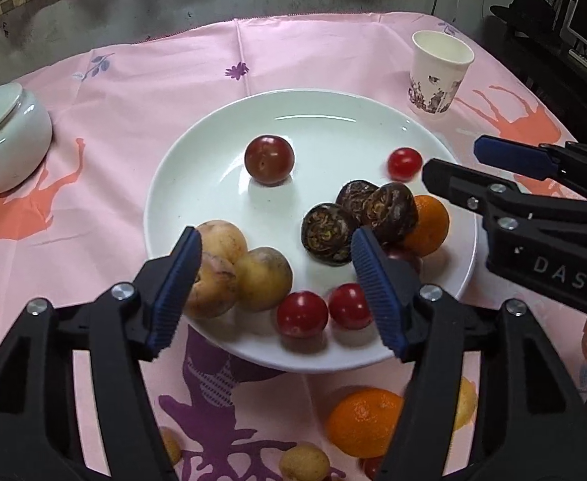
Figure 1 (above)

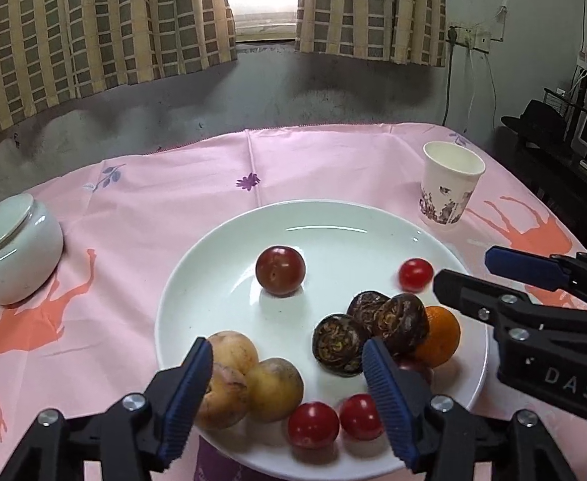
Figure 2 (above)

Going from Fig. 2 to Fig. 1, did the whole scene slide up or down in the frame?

Up.

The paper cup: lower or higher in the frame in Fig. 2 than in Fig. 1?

Lower.

